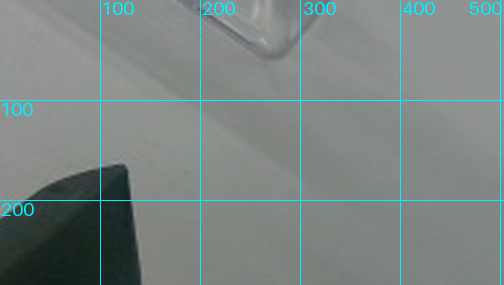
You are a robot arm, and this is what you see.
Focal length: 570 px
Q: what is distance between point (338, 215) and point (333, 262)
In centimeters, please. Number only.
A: 2
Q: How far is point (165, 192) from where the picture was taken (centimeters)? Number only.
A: 21
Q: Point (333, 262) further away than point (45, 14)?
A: no
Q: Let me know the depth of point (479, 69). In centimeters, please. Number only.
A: 23
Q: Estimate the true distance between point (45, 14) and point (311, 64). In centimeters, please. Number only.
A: 10
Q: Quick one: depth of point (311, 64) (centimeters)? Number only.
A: 23
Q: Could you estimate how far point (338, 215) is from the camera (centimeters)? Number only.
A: 21
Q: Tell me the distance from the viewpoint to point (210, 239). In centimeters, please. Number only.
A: 21
